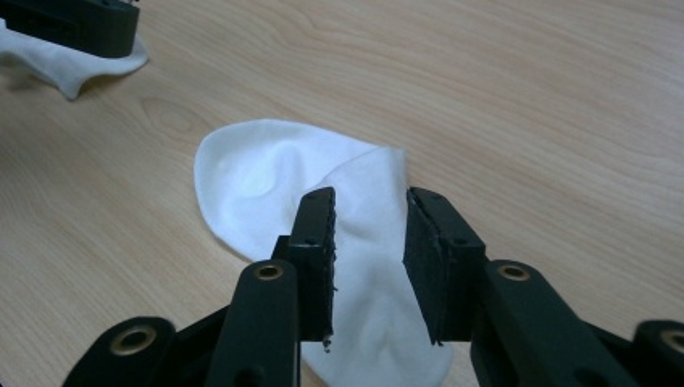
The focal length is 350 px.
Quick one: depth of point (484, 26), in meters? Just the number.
0.246

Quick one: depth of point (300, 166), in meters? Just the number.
0.179

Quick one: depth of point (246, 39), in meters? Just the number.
0.246

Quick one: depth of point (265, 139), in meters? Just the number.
0.184

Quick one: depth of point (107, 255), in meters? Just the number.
0.162

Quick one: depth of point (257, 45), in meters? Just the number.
0.242

